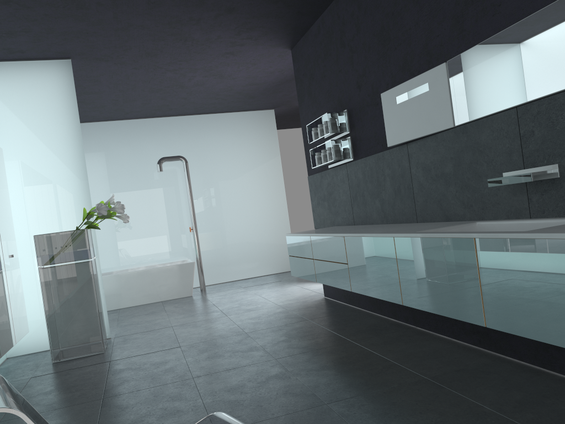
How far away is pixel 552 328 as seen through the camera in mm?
2411

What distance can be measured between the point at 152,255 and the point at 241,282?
6.52 feet

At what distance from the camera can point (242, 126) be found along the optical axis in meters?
11.1

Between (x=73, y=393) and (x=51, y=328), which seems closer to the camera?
(x=73, y=393)

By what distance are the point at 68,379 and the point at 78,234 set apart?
1678 mm

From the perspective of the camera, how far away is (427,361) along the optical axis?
3974 mm

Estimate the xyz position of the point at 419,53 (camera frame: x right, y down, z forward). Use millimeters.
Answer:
(1224, -1511, 4367)

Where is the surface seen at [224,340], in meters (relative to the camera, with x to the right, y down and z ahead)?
(-0.66, 1.35, 5.62)

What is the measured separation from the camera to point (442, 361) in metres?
3.92

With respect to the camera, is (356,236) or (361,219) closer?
(356,236)

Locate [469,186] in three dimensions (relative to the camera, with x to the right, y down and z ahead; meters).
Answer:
(1.51, -0.29, 3.94)

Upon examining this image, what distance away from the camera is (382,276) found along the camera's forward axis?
4.02 meters

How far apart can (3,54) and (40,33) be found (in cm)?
81

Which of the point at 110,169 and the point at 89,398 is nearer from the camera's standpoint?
the point at 89,398

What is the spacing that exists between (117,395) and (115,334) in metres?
2.75

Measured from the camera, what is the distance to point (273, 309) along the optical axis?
278 inches

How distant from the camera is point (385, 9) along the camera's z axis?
480 centimetres

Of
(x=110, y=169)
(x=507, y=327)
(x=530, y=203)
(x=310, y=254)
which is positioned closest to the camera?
(x=507, y=327)

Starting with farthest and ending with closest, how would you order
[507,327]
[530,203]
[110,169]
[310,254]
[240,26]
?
[110,169] → [240,26] → [310,254] → [530,203] → [507,327]

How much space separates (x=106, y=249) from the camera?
1020cm

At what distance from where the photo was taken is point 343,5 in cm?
562

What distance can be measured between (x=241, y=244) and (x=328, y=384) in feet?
24.4

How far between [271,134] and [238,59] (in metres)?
3.83
